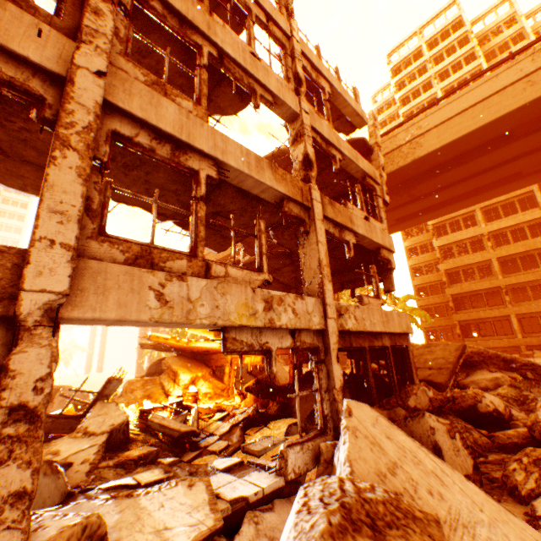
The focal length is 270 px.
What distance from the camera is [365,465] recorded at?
11.0ft

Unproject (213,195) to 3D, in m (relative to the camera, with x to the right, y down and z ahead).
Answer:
(-1.32, -1.73, 6.27)

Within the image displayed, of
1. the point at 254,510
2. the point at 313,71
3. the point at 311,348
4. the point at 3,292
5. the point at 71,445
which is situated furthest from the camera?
the point at 313,71

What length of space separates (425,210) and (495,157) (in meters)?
8.18

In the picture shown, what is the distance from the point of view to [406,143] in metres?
19.8

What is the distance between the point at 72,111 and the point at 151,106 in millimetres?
1254

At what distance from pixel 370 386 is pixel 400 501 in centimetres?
464

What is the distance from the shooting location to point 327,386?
5.61 m

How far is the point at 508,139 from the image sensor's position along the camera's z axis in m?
18.5

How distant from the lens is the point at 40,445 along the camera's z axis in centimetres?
240

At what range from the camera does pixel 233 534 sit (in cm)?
364

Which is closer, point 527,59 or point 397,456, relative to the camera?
point 397,456

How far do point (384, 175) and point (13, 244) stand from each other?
78.0 meters

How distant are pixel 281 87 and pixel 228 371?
13934mm

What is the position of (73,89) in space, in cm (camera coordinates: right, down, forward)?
(-247, -227, 339)

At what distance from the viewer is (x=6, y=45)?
10.1 ft

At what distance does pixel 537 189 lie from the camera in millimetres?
27328

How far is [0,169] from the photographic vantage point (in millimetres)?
5230

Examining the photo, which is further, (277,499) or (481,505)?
(277,499)

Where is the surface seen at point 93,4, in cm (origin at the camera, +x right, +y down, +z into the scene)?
(-256, -385, 391)

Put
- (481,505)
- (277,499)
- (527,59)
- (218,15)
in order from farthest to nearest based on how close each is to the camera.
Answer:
(527,59)
(218,15)
(277,499)
(481,505)

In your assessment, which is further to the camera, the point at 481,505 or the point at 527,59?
the point at 527,59

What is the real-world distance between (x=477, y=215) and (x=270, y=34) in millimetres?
32452
